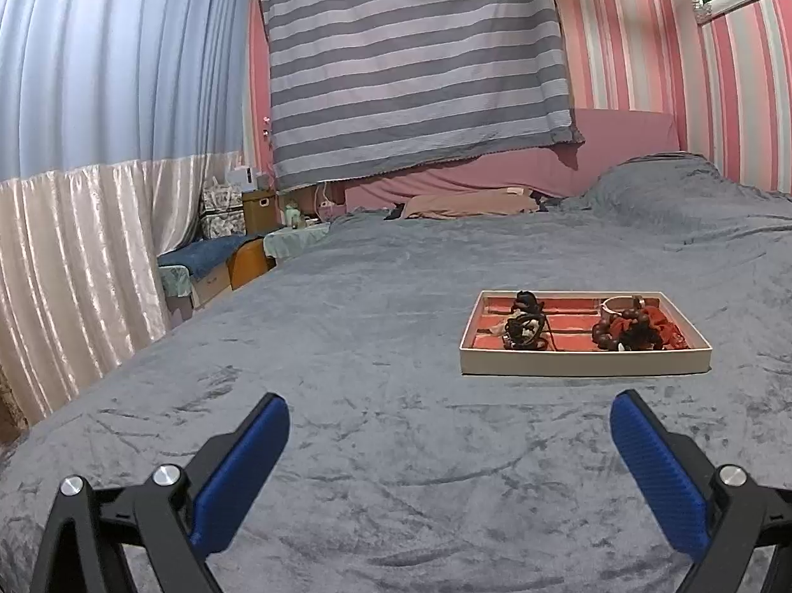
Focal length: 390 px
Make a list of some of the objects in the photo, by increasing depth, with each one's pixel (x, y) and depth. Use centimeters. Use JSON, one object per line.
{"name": "brown storage box", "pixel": [475, 359], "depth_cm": 48.0}
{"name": "blue folded cloth", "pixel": [200, 257], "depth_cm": 167.0}
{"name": "brown pillow", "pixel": [501, 202], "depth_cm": 196.2}
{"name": "pink headboard", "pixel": [612, 137], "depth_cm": 201.7}
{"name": "brown storage box", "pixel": [259, 207], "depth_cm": 221.2}

